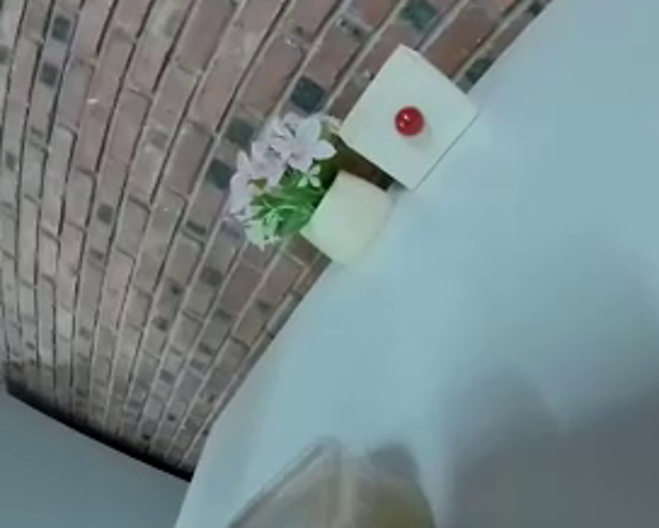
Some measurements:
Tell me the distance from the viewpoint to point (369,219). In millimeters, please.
431mm
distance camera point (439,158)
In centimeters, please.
37.4cm
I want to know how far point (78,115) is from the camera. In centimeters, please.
55.9cm
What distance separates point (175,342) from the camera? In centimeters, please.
78.6cm
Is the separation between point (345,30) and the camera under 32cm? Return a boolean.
false
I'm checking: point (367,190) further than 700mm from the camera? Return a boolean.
false
